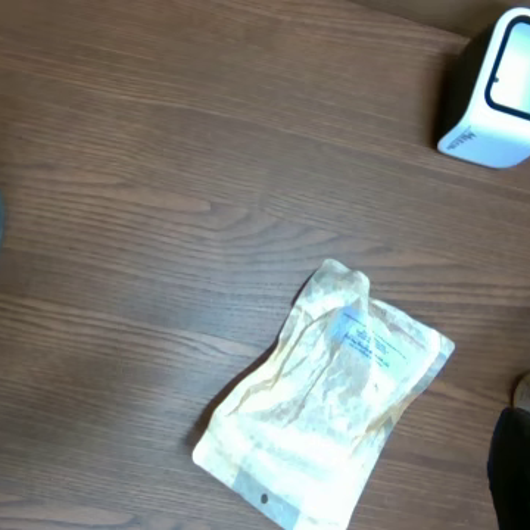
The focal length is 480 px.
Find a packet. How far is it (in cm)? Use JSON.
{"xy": [301, 427], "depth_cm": 41.4}
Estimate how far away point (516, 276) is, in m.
0.493
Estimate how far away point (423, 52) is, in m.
0.513
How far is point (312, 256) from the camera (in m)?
0.464
